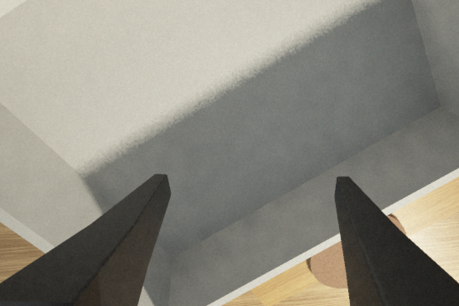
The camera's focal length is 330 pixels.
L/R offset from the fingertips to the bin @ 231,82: left 2.2 centimetres
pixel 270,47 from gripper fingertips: 11.9 centimetres
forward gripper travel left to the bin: 11.0 centimetres
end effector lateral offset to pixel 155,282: left 7.9 centimetres
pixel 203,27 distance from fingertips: 12.0 centimetres
